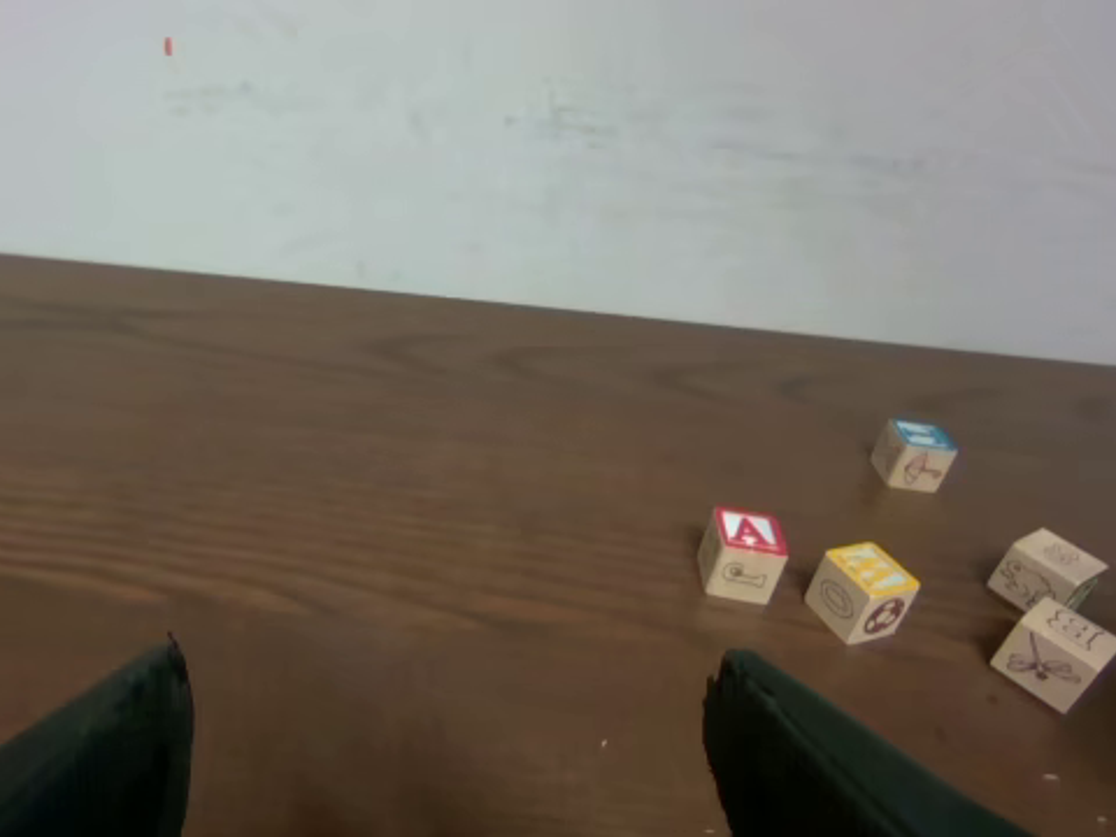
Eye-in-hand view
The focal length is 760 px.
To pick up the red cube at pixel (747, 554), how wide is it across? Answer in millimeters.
I'd say 37mm.
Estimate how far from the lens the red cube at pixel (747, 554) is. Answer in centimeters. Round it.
The red cube at pixel (747, 554) sits about 34cm away.
